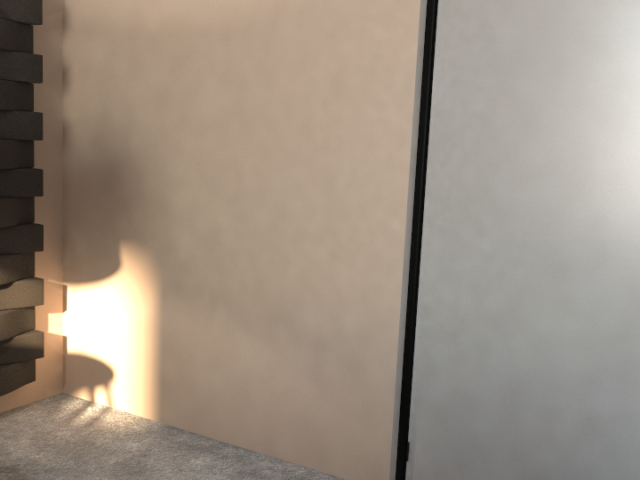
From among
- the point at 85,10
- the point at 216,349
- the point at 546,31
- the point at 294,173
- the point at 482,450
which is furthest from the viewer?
the point at 85,10

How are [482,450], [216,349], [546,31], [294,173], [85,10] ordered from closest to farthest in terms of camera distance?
[546,31]
[482,450]
[294,173]
[216,349]
[85,10]

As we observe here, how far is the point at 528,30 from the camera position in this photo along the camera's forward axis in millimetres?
2088

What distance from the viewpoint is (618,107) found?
197 cm

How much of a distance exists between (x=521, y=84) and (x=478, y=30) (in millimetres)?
200

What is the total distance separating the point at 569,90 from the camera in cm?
204

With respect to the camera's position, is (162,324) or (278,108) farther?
(162,324)

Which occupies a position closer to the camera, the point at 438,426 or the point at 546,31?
the point at 546,31

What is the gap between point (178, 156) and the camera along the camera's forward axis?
2.75 meters

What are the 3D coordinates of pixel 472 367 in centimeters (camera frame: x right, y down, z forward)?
(45, 37, 226)

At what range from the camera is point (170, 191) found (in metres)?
2.78

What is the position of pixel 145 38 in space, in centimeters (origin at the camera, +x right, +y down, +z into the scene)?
(-60, -70, 278)

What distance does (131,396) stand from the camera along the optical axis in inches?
118

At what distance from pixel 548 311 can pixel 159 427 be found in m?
1.50

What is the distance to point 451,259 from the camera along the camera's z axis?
89.4 inches

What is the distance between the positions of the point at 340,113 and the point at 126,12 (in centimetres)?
95

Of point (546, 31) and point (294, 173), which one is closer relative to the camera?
point (546, 31)

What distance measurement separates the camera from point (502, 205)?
7.12 feet

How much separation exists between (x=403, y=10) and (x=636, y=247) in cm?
93

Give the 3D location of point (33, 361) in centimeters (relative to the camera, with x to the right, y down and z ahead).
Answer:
(-106, 45, 300)

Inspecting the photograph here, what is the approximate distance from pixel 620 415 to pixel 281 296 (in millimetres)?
1106

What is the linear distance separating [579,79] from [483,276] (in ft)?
1.98

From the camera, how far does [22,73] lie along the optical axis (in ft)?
9.16
